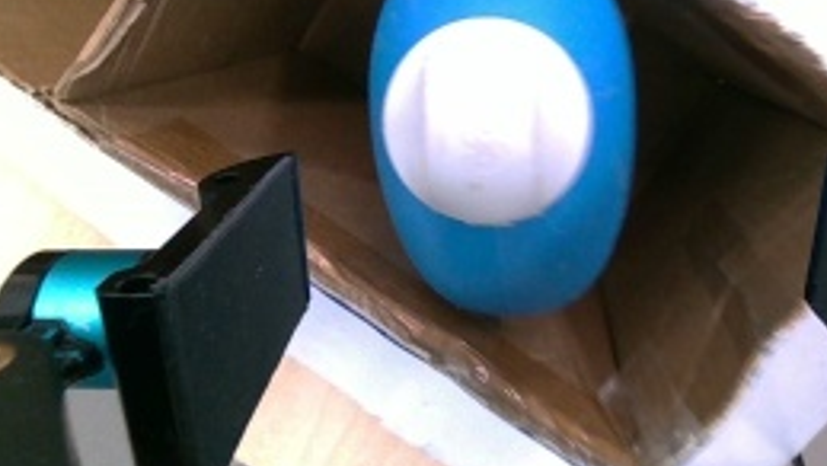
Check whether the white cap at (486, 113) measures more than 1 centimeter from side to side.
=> Yes
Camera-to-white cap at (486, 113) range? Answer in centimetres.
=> 10.2 centimeters
